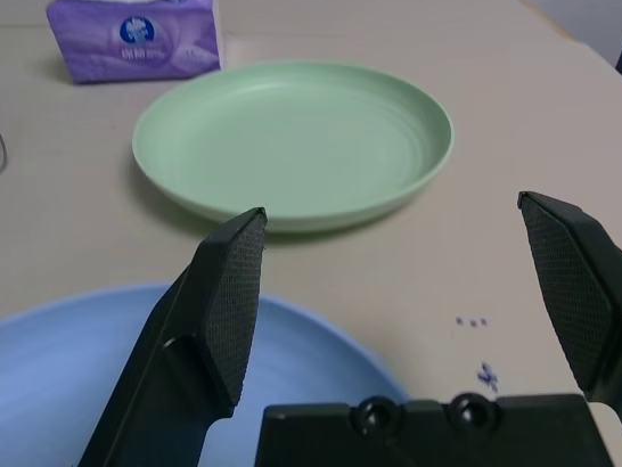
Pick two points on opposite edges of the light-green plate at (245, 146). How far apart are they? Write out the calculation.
Physical size ~ 19.4 cm
Edges: (132, 146), (451, 146)
Size in pixels = 451 - 132 = 319 px
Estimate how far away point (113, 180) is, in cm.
26.9
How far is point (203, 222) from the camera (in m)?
0.247
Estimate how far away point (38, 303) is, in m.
0.193
